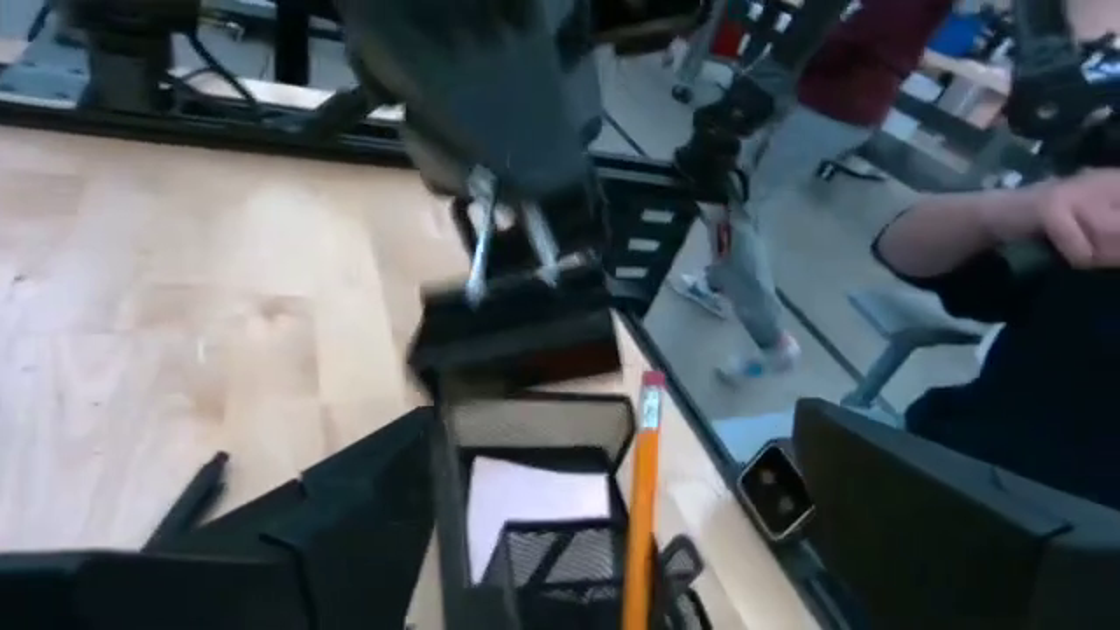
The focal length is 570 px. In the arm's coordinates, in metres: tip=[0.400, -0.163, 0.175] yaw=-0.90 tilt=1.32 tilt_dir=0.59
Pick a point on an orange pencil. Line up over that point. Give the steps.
Orange pencil: pixel (643, 497)
Spot straight below the gripper: below the image
Error right in the image ≈ 0.038 m
Error up in the image ≈ 0.043 m
Image right, in the arm's axes = (cos(yaw), sin(yaw)) = (cos(-0.90), sin(-0.90)) = (0.622, -0.783)
Image up, in the arm's axes = (-sin(yaw), cos(yaw)) = (0.783, 0.622)
Move = error right × image right + error up × image up = 0.038 × (0.622, -0.783) + 0.043 × (0.783, 0.622) = (0.057, -0.003) m
Goal = tip + move = (0.400, -0.163) + (0.057, -0.003) = (0.457, -0.166) m
Distance to move = √(0.057² + (-0.003)²) = 0.057 m
Lined up before the move (within 0.02 m)? 0.057 ≥ 0.02, so no
